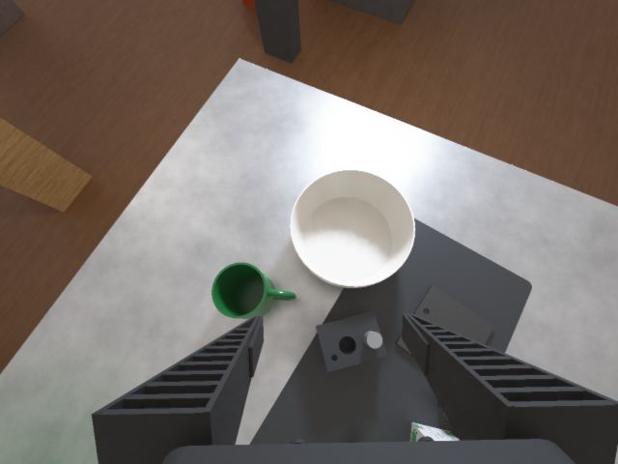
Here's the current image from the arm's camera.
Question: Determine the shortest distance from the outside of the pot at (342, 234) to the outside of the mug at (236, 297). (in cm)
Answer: 3.8 centimeters

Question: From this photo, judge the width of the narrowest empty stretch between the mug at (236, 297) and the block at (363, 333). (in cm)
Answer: 4.7 centimeters

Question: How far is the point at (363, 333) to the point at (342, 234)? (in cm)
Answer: 16.0 centimeters

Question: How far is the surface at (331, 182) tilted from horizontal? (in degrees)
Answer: 84°

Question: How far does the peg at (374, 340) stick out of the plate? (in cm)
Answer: 2.5 centimeters

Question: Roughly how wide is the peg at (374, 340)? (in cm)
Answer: 2.0 centimeters

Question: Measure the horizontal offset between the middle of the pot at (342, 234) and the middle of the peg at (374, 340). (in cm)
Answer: 15.6 centimeters

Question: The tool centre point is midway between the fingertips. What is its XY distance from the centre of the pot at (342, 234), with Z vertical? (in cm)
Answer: 14.1 centimeters

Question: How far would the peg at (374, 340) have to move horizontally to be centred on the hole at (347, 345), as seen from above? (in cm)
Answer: 3.3 centimeters

